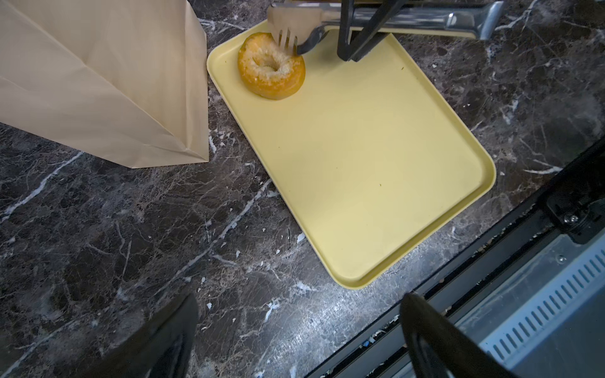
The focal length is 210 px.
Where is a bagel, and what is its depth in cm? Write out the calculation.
Pixel: (272, 71)
Edge pixels: (240, 47), (298, 89)
Span in pixels = sqrt((298 - 240)^2 + (89 - 47)^2) = 72 px
Physical span ≈ 9.9 cm
Distance from the camera = focal length * physical span / span in pixels = 210 * 9.9 / 72 = 28.9 cm
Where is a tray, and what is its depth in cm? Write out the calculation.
Pixel: (377, 164)
Edge pixels: (273, 180), (418, 67)
Span in pixels = sqrt((418 - 273)^2 + (180 - 67)^2) = 184 px
Physical span ≈ 27.4 cm
Distance from the camera = focal length * physical span / span in pixels = 210 * 27.4 / 184 = 31.3 cm
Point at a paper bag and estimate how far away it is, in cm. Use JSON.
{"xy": [104, 84], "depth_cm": 14.8}
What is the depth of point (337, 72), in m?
0.331
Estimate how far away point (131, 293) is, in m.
0.276
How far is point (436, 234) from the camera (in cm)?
29.8
